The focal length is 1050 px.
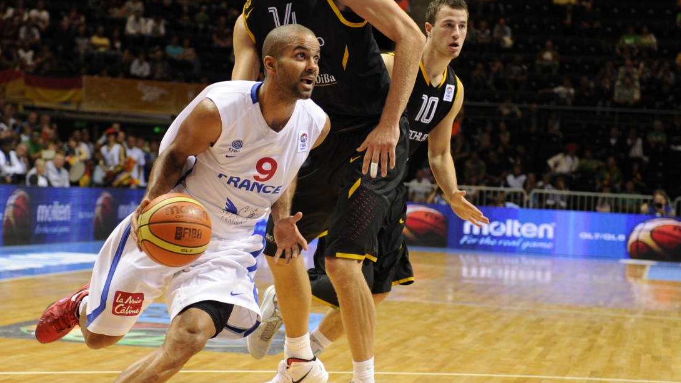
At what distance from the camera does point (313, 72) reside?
3996 millimetres

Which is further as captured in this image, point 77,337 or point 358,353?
point 77,337

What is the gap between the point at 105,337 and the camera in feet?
13.4

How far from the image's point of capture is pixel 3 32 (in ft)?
74.1

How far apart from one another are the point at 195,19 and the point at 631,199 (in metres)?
11.4

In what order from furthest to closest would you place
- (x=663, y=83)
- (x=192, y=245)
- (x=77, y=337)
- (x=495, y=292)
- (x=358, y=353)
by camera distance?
1. (x=663, y=83)
2. (x=495, y=292)
3. (x=77, y=337)
4. (x=358, y=353)
5. (x=192, y=245)

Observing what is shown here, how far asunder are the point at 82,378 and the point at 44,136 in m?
13.5

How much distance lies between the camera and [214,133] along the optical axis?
4.06 meters

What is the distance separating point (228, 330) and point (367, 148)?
0.99m

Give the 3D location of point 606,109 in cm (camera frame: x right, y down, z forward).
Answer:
(602, -187, 2404)

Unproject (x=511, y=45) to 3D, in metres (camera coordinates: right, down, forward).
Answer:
(4.14, -3.55, 25.65)

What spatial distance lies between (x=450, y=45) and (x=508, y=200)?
645 inches

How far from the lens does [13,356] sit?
6101 mm

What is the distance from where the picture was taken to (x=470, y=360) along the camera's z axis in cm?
686

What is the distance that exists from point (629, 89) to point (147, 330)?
18894 millimetres

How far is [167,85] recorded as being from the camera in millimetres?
22383

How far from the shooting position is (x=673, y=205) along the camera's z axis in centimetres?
2126

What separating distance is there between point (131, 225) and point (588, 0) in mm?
24107

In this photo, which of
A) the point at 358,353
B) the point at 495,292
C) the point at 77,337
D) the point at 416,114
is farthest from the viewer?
the point at 495,292

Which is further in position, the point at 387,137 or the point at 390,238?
the point at 390,238

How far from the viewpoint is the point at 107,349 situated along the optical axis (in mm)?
6368

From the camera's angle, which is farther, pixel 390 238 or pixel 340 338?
pixel 340 338

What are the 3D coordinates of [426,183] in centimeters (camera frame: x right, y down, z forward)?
(175, -17, 2153)
